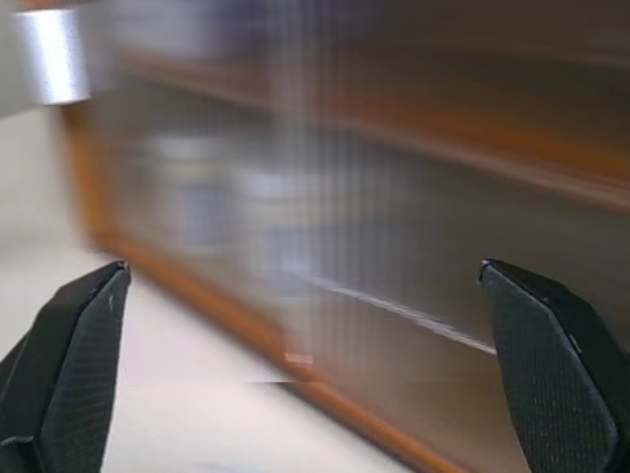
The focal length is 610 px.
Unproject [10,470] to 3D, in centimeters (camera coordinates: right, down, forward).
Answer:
(-3.4, 2.6, 6.4)

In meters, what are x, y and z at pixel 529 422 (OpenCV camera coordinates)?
(0.031, 0.027, 0.092)

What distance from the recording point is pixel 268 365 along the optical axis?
0.34 meters

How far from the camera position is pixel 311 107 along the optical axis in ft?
0.79

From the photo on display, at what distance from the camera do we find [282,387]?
322 millimetres

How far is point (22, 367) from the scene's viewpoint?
2.82 inches

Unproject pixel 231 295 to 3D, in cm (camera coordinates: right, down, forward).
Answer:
(-4.7, 3.3, 34.0)

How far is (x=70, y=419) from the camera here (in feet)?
0.24

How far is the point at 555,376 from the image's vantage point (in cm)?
8.4

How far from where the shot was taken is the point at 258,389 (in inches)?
12.69

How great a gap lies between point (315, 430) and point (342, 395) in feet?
0.07

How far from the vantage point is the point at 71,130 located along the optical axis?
0.38 m

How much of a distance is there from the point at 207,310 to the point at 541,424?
29.3cm

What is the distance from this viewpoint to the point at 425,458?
268 millimetres

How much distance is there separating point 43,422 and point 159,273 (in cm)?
33.3
